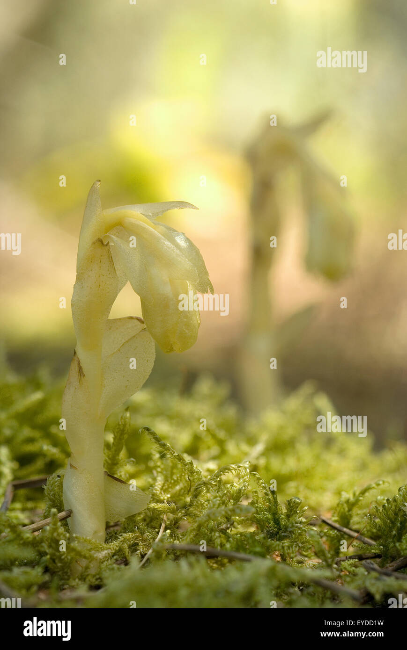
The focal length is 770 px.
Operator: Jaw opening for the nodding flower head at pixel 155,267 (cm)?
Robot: 1.2 centimeters
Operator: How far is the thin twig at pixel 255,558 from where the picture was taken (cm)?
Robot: 10.9 centimeters
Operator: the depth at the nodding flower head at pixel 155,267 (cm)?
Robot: 11.4 centimeters
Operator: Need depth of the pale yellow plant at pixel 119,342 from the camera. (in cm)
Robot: 12.5 centimeters
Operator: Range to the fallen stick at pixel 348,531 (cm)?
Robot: 13.5 centimeters
